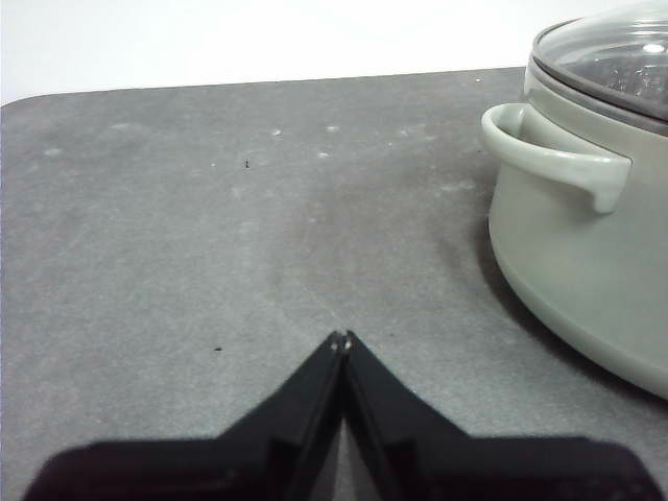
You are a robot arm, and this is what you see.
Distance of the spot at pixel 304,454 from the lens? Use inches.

3.0in

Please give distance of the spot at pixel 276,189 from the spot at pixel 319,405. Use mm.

355mm

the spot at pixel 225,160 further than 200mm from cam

yes

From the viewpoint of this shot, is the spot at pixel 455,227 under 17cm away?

no

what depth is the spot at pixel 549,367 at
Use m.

0.259m

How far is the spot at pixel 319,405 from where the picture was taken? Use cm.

8.9cm

